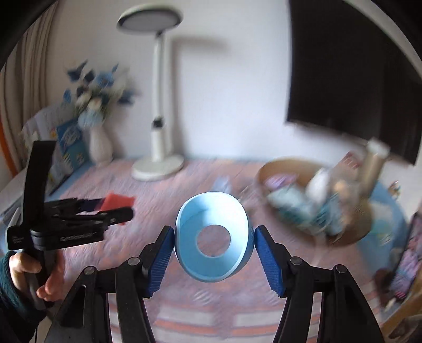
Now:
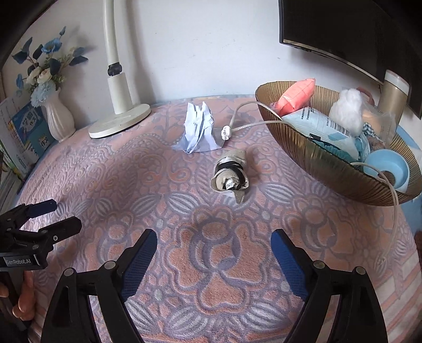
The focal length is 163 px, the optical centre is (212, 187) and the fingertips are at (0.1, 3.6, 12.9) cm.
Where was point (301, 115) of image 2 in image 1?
[282, 191]
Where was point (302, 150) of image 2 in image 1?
[275, 215]
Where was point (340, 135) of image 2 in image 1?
[303, 206]
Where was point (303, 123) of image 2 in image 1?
[280, 198]
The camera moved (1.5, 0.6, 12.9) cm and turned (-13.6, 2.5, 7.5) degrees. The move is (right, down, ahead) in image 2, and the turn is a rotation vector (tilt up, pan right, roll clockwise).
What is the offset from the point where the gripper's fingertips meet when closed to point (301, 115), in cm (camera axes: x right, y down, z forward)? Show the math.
Same point in image 1: (282, 191)
Lens distortion: too large to triangulate
Estimated depth ≈ 13.3 cm
Right of the camera ≈ 8.8 cm
Down from the camera ≈ -7.1 cm
From the fingertips = (right, down, depth) - fingertips = (8.8, -7.1, 13.3) - (0.1, 3.6, 12.9) = (8.7, -10.7, 0.4) cm
Between the fingers? no
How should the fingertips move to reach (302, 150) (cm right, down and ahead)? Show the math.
Same point in image 1: (275, 215)
Lens distortion: too large to triangulate
Estimated depth ≈ 11.5 cm
Right of the camera ≈ 7.2 cm
Down from the camera ≈ -3.0 cm
From the fingertips = (right, down, depth) - fingertips = (7.2, -3.0, 11.5) - (0.1, 3.6, 12.9) = (7.1, -6.6, -1.4) cm
Between the fingers? no
